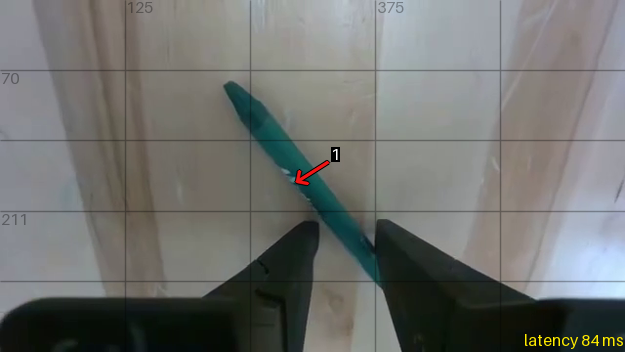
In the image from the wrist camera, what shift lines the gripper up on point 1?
left by 0.015 metres / up by 0.022 metres
